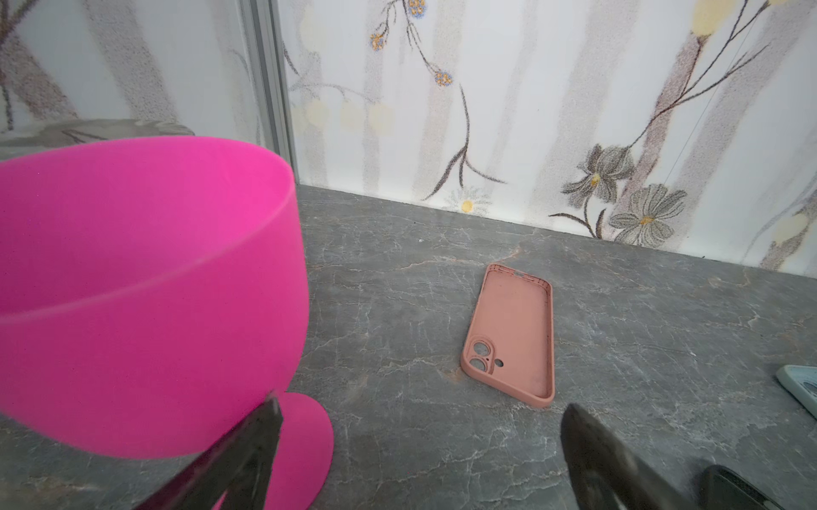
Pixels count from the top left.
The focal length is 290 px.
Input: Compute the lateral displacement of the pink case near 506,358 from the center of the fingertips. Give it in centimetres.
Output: 7.9 centimetres to the right
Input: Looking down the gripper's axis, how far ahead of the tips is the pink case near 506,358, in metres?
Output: ~0.120 metres
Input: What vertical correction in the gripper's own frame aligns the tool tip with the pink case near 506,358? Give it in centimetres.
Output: 10.1 centimetres down
